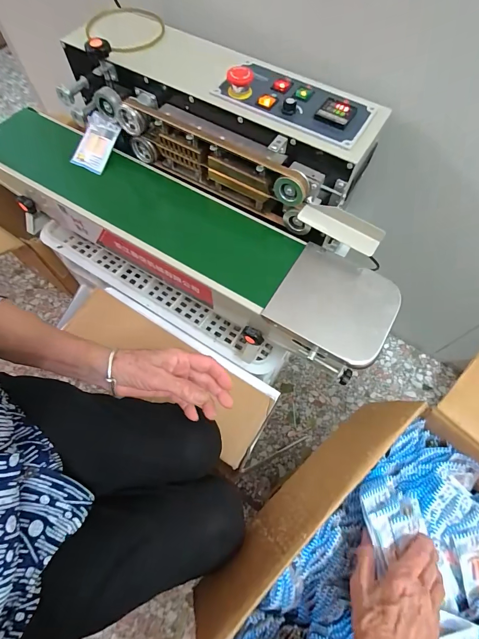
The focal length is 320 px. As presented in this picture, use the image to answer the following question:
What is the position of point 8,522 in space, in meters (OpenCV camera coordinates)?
(-0.203, 0.179, 0.282)

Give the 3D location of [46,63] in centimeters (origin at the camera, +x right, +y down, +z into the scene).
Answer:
(-54.9, -72.6, 91.2)

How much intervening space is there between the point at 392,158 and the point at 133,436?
58.1cm

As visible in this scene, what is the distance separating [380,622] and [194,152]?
2.055 ft

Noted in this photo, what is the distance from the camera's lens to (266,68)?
1.722 feet

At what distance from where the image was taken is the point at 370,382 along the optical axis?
2.878 ft

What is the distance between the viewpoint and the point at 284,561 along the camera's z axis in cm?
35.0

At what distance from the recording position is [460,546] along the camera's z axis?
0.390 metres

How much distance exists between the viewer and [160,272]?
0.535m

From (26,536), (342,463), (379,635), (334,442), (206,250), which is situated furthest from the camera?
(206,250)

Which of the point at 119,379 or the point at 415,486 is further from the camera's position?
the point at 415,486

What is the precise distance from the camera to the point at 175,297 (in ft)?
2.108

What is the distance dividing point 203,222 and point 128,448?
16.90 inches

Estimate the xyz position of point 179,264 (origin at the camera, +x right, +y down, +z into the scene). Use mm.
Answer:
(-92, -84, 494)

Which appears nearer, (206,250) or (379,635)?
(379,635)

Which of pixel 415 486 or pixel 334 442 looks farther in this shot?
pixel 334 442

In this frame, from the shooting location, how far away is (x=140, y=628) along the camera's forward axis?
0.643 metres

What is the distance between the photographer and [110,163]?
2.014 feet

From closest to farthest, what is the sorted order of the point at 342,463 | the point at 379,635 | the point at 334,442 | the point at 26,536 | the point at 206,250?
the point at 379,635
the point at 26,536
the point at 342,463
the point at 334,442
the point at 206,250

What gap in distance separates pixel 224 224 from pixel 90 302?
2.080 feet

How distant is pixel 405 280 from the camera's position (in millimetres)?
698

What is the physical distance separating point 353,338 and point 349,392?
47.3 cm

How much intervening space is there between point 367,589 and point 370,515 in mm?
68
